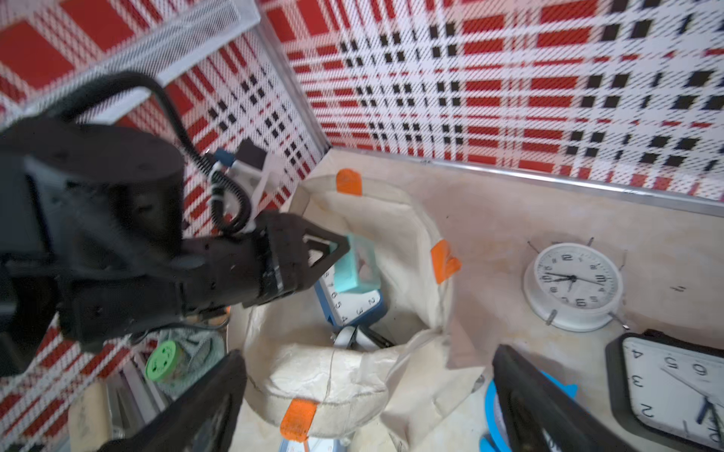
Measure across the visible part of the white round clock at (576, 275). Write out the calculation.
True size ~ 11.9 cm
Opposite edges: (559, 327), (586, 246)
Size in pixels = sqrt((586 - 559)**2 + (327 - 246)**2) = 85 px
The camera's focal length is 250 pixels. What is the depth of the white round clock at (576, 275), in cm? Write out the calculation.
Depth = focal length * true size / size in pixels = 250 * 11.9 / 85 = 35.0 cm
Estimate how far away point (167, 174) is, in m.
0.13
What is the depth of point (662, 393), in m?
0.28
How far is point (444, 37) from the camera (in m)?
0.47
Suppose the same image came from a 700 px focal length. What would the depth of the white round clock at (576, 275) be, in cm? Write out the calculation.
Depth = focal length * true size / size in pixels = 700 * 11.9 / 85 = 98.0 cm
